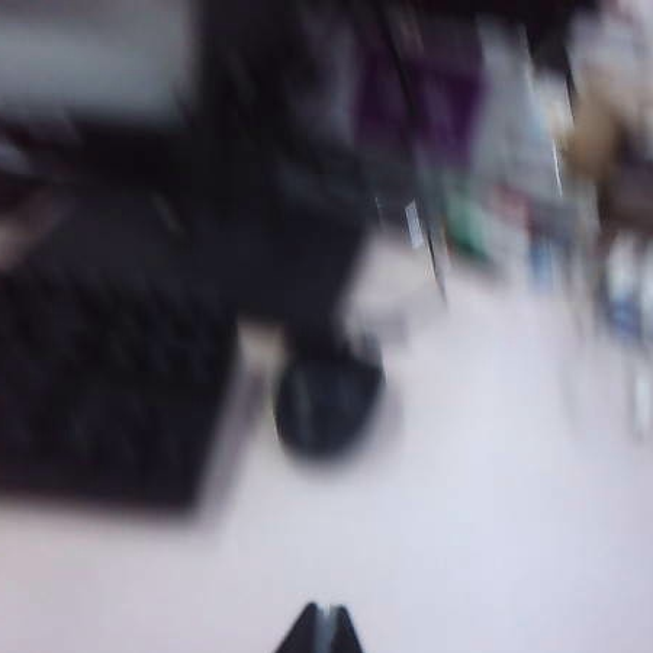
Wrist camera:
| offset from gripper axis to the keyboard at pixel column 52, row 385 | 15.3 cm left, then 8.8 cm down |
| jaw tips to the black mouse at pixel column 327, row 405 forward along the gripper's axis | 23.2 cm |
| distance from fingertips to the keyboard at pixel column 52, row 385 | 26.7 cm |
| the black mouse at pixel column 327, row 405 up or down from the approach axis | down |
